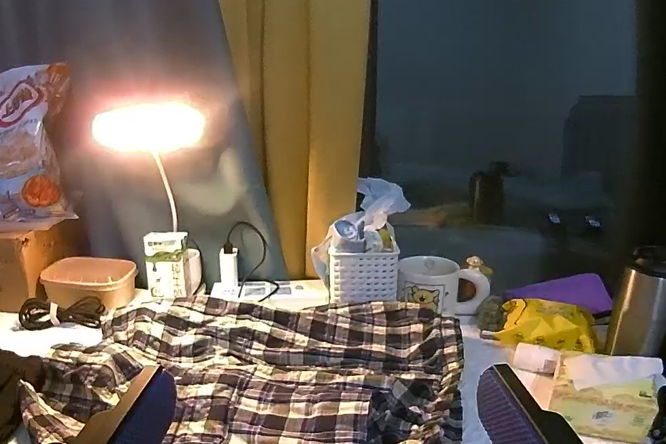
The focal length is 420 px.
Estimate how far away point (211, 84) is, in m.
0.564
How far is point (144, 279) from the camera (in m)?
0.719
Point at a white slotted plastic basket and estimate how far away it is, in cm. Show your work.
Location: (358, 276)
Opposite edges: (329, 276), (397, 276)
Apparent size = 397 − 329 = 68 px
Physical size ≈ 9.6 cm
Distance from the camera = focal length × physical size / apparent size = 420 × 9.6 / 68 = 59.3 cm
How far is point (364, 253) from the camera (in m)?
0.571
